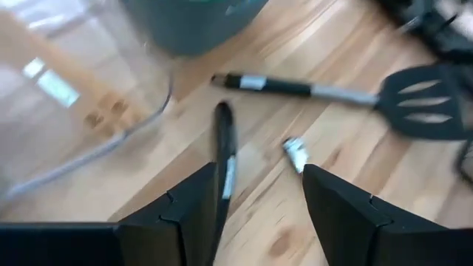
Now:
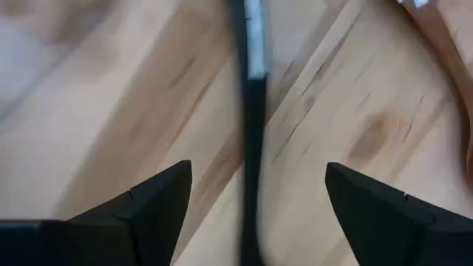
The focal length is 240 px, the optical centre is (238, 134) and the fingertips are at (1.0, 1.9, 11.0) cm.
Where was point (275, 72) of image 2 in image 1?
[235, 193]
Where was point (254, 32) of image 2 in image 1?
[229, 173]
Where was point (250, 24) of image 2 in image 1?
[228, 167]
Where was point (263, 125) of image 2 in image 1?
[223, 223]
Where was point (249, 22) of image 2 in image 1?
[228, 166]
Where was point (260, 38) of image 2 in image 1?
[231, 176]
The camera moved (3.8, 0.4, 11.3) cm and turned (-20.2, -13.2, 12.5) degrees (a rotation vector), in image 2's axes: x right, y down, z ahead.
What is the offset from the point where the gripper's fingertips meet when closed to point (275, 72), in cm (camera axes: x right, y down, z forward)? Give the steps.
In image 1: (235, 193)
Lens distortion: small
With the camera's turn undone = (235, 193) rotated by (20.2, 13.2, -12.5) degrees = (294, 101)
Shift in y = 101 - 72 = 29 px
Pixels from centre = 101 - 134 = -33 px
Depth = (focal length × move down - pixels from centre × move ahead) / shift = (240 × 0.4 - (-33) × 11.3) / 29 = (96 - (-372.9)) / 29 = 468.9 / 29 = 16.2 cm
Right of the camera = (x - centre x) × depth / focal length = (275 - 238) × 16.2 / 240 = 2.5 cm
Down from the camera = (y - centre y) × depth / focal length = (72 - 134) × 16.2 / 240 = -4.2 cm
From the fingertips = (right, down, depth) - fingertips = (2.5, -4.2, 16.2) - (1.0, 1.9, 11.0) = (1.5, -6.1, 5.2) cm
Would the fingertips close on that exact spot? no
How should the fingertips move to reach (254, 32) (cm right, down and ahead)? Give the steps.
In image 1: (229, 173)
Lens distortion: small
With the camera's turn undone = (229, 173) rotated by (20.2, 13.2, -12.5) degrees = (285, 83)
Shift in y = 83 - 32 = 51 px
Pixels from centre = 83 - 134 = -51 px
Depth = (focal length × move down - pixels from centre × move ahead) / shift = (240 × 0.4 - (-51) × 11.3) / 51 = (96 - (-576.3)) / 51 = 672.3 / 51 = 13.2 cm
Right of the camera = (x - centre x) × depth / focal length = (254 - 238) × 13.2 / 240 = 0.9 cm
Down from the camera = (y - centre y) × depth / focal length = (32 - 134) × 13.2 / 240 = -5.6 cm
From the fingertips = (right, down, depth) - fingertips = (0.9, -5.6, 13.2) - (1.0, 1.9, 11.0) = (-0.1, -7.5, 2.2) cm
Would the fingertips close on that exact spot? no
